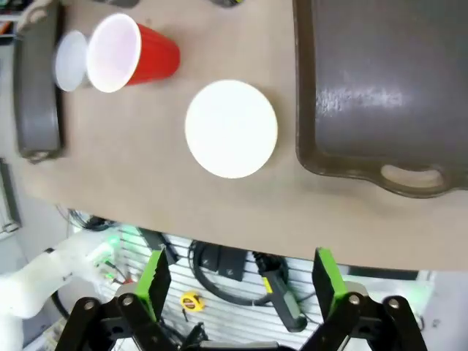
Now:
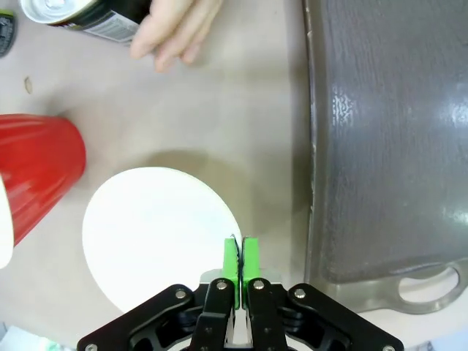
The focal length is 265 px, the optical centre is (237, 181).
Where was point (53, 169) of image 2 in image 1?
[163, 53]
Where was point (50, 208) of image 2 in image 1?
[156, 73]
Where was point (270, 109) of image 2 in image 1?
[282, 32]
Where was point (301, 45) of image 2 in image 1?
out of view
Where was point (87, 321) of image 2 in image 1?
[151, 187]
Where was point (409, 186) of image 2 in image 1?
[376, 81]
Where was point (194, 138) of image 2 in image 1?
[241, 48]
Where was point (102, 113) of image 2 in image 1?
[193, 36]
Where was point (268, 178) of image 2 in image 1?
[280, 71]
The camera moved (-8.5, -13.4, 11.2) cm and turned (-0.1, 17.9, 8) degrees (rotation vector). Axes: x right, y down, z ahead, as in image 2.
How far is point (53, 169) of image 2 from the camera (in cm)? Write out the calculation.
In image 1: (163, 53)
Lens distortion: too large to triangulate
Depth by eye ≈ 14.2 cm
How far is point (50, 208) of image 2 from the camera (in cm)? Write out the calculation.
In image 1: (156, 73)
Lens distortion: too large to triangulate
Depth by eye ≈ 14.9 cm
